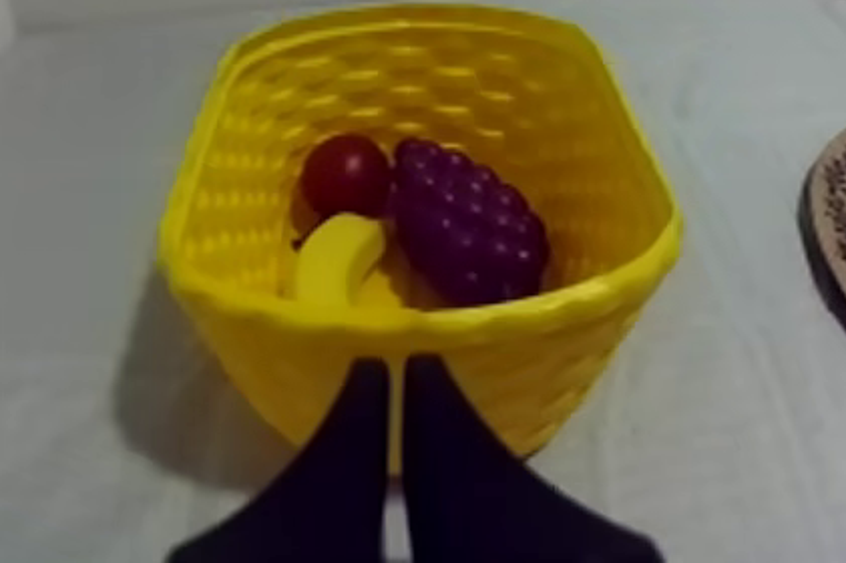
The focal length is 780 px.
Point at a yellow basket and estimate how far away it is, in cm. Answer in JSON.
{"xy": [483, 79], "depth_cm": 42.5}
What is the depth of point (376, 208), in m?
0.418
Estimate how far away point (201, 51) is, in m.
0.637
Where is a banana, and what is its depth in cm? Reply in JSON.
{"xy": [342, 248], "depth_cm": 39.3}
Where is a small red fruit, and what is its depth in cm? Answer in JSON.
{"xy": [346, 169], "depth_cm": 41.7}
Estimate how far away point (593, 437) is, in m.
0.320
